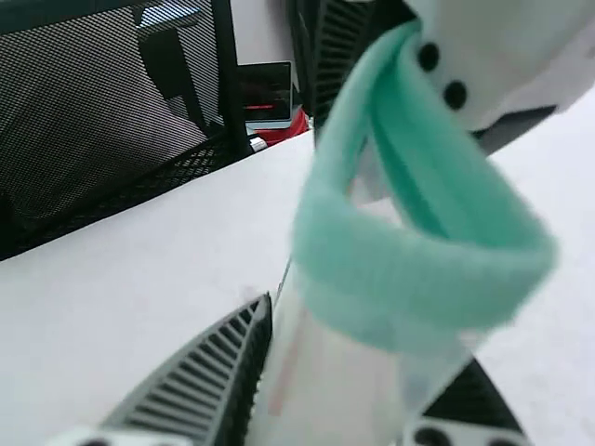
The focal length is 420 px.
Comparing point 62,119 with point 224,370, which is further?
point 62,119

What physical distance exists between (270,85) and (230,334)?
1.427 meters

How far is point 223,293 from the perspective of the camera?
1.170 ft

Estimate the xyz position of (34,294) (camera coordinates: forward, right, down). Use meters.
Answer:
(0.398, -0.250, 0.067)

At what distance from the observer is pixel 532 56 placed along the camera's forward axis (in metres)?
0.071

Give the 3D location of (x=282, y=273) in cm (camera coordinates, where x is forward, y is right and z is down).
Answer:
(36.4, -1.5, 4.4)

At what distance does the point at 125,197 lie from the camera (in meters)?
0.738

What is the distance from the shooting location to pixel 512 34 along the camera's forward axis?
71 mm

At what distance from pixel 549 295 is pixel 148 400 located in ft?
0.949

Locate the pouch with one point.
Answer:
(418, 269)

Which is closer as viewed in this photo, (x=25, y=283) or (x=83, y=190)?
(x=25, y=283)

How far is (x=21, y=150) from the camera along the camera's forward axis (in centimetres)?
63.6

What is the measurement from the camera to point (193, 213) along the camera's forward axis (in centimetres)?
46.4

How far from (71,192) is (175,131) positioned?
0.657ft

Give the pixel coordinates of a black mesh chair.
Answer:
(94, 122)

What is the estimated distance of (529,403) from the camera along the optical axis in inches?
9.55

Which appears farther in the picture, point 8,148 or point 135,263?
point 8,148

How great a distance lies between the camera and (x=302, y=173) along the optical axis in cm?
49.0

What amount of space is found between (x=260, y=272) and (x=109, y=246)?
18.0 cm
